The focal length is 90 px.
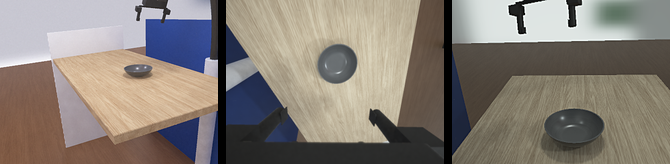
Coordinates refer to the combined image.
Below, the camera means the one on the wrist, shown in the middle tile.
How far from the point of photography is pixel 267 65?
1.005ft

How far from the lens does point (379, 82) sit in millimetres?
429

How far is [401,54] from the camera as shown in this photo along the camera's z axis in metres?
0.38

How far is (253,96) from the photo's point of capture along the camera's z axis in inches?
21.41

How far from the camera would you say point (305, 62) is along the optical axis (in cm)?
32.5

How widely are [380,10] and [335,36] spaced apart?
0.16 metres

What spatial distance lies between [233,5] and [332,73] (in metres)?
0.33

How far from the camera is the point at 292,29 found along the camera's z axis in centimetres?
27.5

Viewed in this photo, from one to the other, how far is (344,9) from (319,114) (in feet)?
1.41

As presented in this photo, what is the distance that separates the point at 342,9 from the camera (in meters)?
0.28

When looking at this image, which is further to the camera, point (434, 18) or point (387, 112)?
point (434, 18)

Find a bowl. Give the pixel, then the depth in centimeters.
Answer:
(337, 63), 34.6 centimeters

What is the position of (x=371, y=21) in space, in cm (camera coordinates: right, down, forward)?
(11.9, -19.8, 30.7)

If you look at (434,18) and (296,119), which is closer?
(296,119)

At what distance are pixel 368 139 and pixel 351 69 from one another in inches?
22.60

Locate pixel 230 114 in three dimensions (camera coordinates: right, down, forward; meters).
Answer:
(-0.469, 0.143, 0.398)

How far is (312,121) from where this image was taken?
465 mm

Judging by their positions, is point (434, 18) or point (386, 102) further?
point (434, 18)
